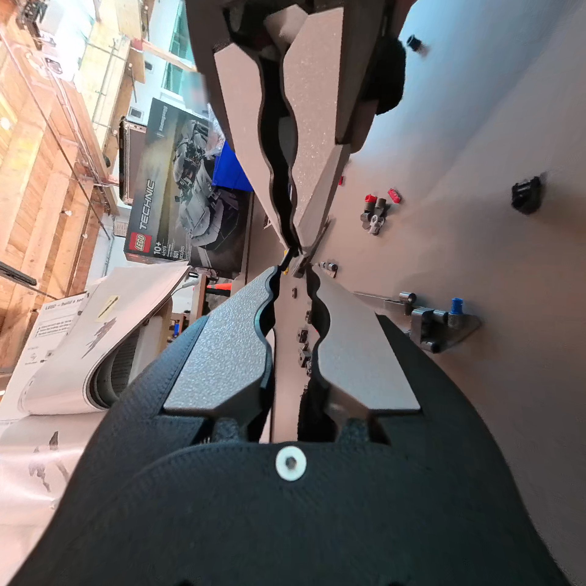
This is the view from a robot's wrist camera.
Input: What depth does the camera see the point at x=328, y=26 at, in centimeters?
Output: 8.9 cm or so.
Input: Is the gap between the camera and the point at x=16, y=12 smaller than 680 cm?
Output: Yep
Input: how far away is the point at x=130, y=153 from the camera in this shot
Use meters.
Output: 0.795 m from the camera.
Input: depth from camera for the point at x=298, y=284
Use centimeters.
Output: Its depth is about 32.8 cm.
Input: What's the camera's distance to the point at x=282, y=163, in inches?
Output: Depth: 5.2 in.
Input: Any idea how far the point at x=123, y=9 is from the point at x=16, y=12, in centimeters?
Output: Around 272.5 cm, point to point.
